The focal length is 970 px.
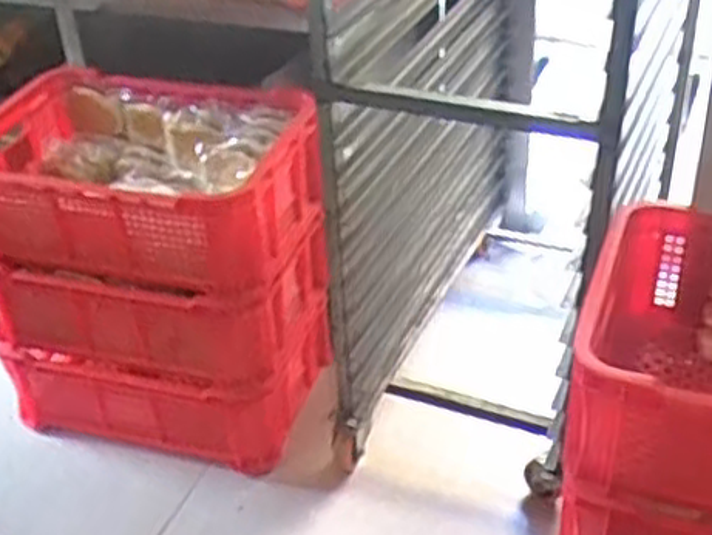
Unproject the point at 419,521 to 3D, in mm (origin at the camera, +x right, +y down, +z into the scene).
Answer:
(94, 379, 1443)

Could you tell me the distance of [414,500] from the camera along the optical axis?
145.5 centimetres

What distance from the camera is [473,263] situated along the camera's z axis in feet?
6.26

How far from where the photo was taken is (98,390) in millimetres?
1539

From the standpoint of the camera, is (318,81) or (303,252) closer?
(318,81)

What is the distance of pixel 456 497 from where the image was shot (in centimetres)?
152.0

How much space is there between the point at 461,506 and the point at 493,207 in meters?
0.64

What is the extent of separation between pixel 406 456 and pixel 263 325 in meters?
0.33

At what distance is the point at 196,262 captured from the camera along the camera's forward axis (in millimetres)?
1338

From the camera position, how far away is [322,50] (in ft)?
3.86

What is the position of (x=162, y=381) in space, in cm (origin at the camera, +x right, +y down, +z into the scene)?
(-29.8, 17.6, 149.8)

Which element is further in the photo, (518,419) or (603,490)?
(518,419)

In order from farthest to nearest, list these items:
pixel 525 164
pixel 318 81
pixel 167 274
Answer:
pixel 525 164, pixel 167 274, pixel 318 81

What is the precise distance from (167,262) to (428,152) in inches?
19.36

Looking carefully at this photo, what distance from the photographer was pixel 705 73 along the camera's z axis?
2.48 meters

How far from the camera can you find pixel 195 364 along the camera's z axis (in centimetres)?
145.3

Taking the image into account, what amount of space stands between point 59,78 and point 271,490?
2.433ft

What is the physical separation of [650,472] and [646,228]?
0.35 m

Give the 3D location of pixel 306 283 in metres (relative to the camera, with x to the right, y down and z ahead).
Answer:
(-0.080, 0.026, 1.572)

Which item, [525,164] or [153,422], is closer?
[153,422]

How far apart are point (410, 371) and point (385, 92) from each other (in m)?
0.57

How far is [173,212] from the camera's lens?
4.230 feet

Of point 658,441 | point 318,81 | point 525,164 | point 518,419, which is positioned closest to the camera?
point 658,441
